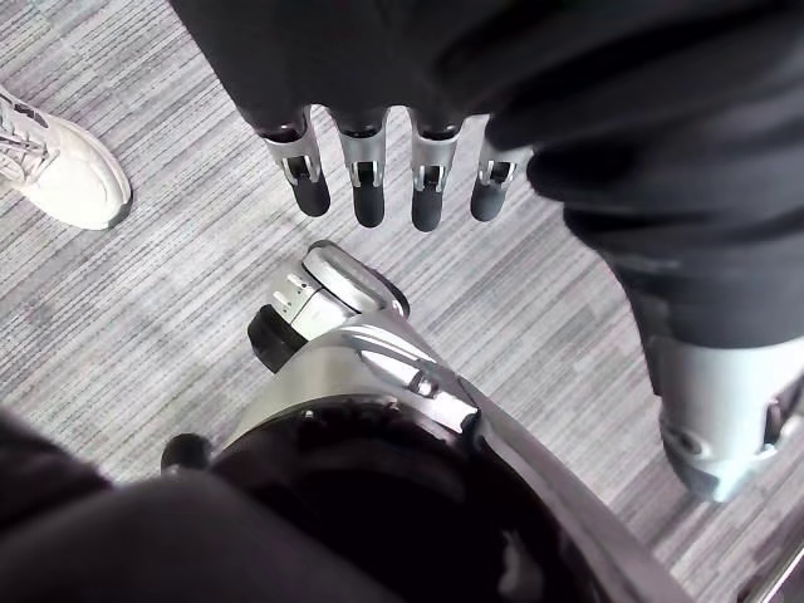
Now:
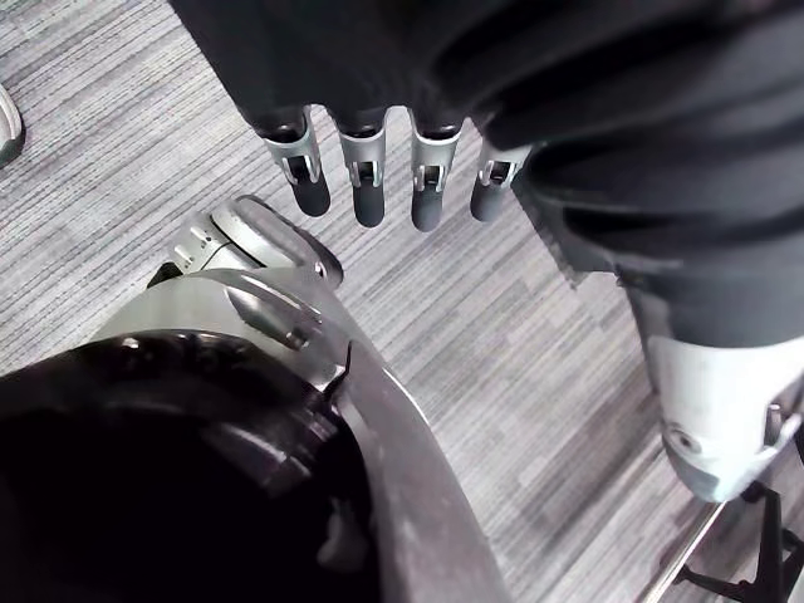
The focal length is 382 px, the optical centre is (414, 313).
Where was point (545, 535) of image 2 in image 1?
hidden
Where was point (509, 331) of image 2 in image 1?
[574, 359]
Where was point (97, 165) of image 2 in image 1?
[194, 220]
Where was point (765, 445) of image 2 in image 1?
on the gripper
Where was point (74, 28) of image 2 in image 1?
[171, 97]
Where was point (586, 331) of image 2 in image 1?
hidden
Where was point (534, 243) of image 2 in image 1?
[599, 270]
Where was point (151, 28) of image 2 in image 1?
hidden
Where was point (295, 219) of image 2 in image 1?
[366, 259]
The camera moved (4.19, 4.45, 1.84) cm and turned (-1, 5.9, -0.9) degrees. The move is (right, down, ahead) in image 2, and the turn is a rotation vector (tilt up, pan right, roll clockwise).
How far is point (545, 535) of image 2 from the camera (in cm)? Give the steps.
In image 1: hidden, so can't triangulate
Estimated depth: about 80.3 cm
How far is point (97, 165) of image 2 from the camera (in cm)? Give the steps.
In image 1: (194, 220)
Lens distortion: small
Corrected for the turn = (194, 220) rotated by (1, -5.9, 0.9) degrees = (139, 202)
Shift in x = 139 - 97 = 42 px
Pixels from centre = 139 - 414 = -275 px
Depth = (focal length * move right - pixels from centre * move ahead) / shift = (382 * 4.19 - (-275) * 1.84) / 42 = (1600.58 - (-506)) / 42 = 2106.58 / 42 = 50.2 cm
